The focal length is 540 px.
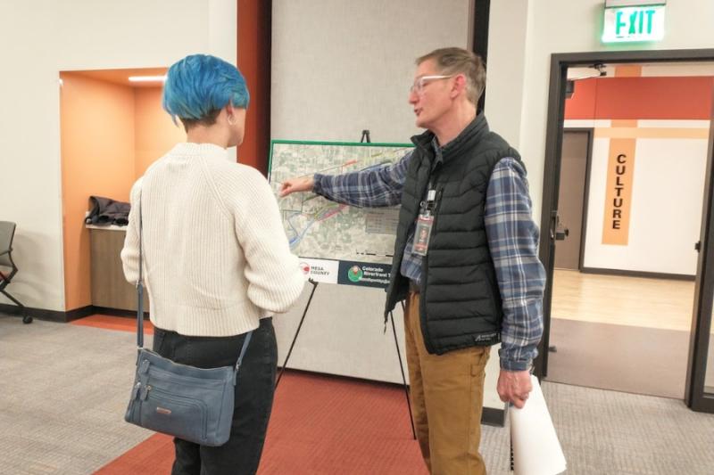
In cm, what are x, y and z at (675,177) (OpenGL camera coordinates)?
(432, 81, -730)

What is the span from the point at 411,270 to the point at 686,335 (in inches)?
173

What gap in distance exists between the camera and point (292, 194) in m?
2.50

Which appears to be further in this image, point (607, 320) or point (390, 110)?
point (607, 320)

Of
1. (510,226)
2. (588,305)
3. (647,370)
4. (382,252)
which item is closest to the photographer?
(510,226)

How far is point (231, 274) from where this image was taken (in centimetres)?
128

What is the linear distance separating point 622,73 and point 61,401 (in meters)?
7.47

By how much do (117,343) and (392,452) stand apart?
2.61m

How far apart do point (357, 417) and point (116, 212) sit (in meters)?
3.15

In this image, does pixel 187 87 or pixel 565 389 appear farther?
pixel 565 389

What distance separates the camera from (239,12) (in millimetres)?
3027

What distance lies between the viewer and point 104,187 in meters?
5.14

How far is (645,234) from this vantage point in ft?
24.4

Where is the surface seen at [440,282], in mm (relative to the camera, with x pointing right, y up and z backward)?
(244, -133, -1568)

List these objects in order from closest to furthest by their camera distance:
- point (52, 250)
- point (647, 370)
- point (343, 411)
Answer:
point (343, 411) < point (647, 370) < point (52, 250)

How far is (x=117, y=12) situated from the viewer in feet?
14.3

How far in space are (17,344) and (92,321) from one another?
0.77 meters

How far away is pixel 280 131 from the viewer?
3418 millimetres

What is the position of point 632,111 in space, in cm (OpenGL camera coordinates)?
(380, 174, -741)

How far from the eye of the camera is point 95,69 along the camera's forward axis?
4.46 metres

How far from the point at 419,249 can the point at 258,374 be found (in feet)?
2.03

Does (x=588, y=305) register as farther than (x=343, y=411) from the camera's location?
Yes

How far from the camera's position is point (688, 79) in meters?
7.19
